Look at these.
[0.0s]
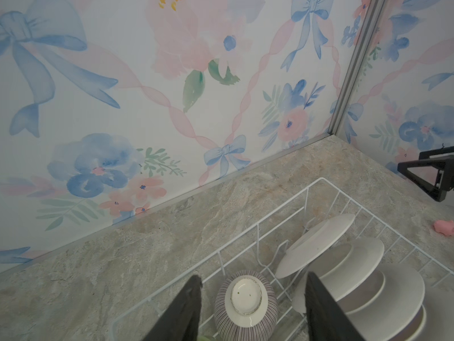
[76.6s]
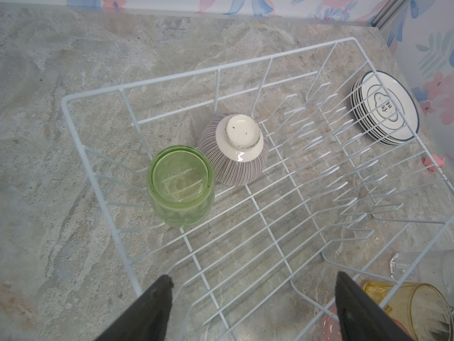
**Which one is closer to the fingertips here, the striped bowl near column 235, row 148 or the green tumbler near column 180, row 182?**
the green tumbler

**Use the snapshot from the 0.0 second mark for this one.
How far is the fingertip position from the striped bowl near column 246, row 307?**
0.238 metres

